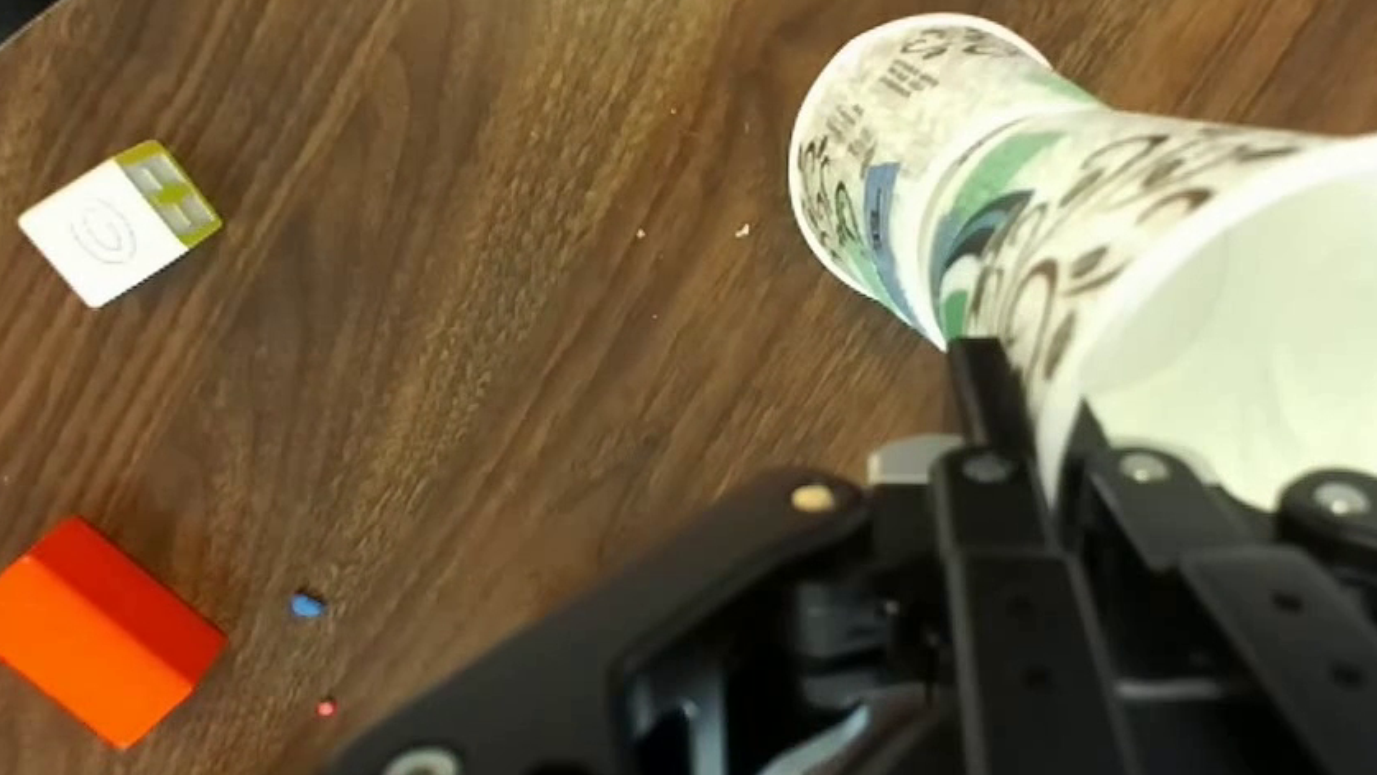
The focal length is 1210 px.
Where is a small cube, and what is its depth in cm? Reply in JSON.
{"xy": [127, 218], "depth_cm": 31.0}
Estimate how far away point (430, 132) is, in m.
0.340
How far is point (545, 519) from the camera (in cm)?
37.5
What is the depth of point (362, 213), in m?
0.344
